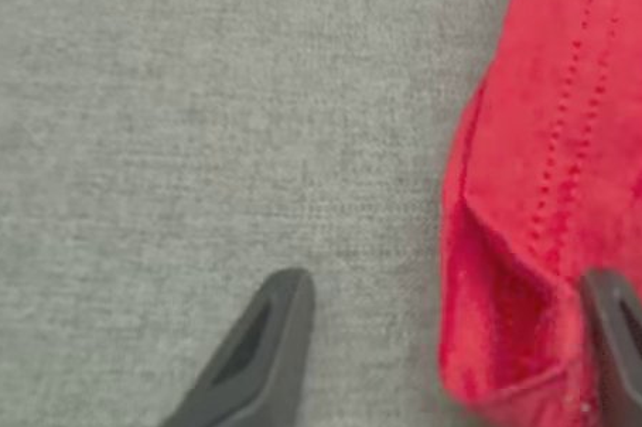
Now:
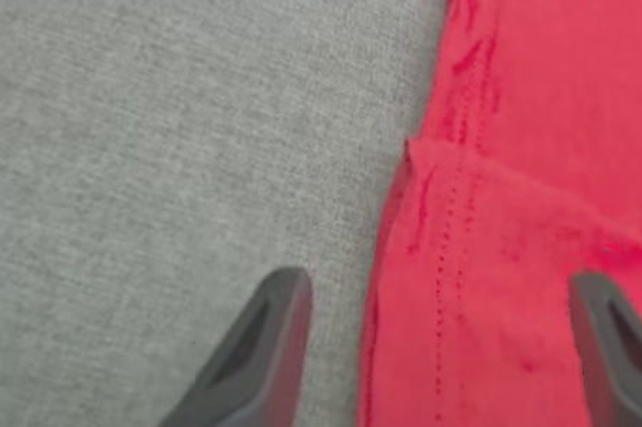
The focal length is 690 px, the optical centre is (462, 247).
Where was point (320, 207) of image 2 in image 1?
[44, 230]
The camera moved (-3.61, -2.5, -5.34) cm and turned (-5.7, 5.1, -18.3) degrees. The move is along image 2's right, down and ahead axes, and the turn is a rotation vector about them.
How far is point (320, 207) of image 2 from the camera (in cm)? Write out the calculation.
Same point in image 1: (44, 230)
Lens distortion: small
Corrected for the turn = (44, 230) rotated by (5.7, -5.1, 18.3) degrees = (-12, 7)
Disparity in x = -12 - 320 = -332 px
Pixels from centre = -12 - 462 = -474 px
Depth = (focal length * move right - pixels from centre * move ahead) / disparity = (690 * (-3.61) - (-474) * (-5.34)) / (-332) = (-2490.9 - 2531.16) / (-332) = -5022.06 / (-332) = 15.1 cm
